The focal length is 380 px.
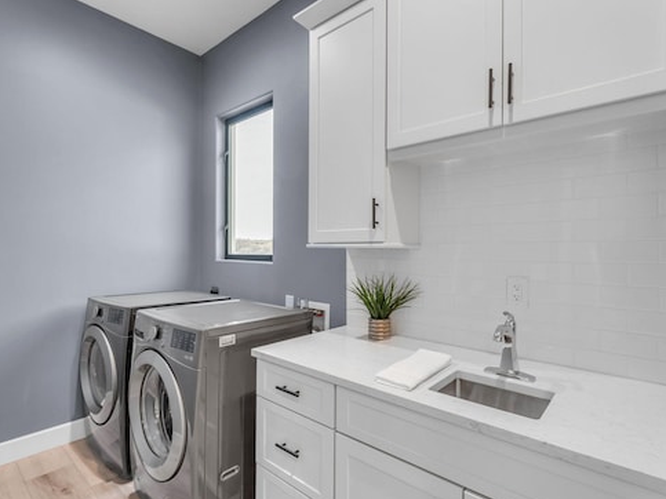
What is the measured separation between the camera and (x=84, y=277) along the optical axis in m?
2.63

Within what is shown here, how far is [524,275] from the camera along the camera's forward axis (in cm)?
150

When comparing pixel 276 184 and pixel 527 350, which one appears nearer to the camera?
pixel 527 350

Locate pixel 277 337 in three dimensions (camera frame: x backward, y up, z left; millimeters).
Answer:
(-1945, -445, 279)

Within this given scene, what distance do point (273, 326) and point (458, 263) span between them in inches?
37.1

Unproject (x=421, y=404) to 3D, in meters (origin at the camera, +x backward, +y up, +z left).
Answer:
(-1.10, -0.45, -0.26)

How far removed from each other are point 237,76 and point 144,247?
1.48 meters

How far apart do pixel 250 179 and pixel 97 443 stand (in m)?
2.03

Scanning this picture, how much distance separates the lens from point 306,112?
2.37 m

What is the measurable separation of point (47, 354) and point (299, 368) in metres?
2.02

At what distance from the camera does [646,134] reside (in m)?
1.24

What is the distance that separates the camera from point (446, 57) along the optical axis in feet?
4.62

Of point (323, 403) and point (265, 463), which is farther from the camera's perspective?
point (265, 463)

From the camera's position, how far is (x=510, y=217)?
1.54 m

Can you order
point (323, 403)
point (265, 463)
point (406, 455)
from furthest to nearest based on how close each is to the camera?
point (265, 463), point (323, 403), point (406, 455)

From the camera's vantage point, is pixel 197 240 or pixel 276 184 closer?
pixel 276 184

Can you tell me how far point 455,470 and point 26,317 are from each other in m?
2.62

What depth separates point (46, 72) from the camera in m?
2.46

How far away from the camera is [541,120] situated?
1.21 metres

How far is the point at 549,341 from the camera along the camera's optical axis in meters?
1.44

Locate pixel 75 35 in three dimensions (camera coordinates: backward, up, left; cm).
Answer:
(-259, 144, 172)

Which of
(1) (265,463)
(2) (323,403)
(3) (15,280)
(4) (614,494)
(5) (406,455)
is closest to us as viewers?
(4) (614,494)

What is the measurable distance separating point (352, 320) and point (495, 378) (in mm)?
872
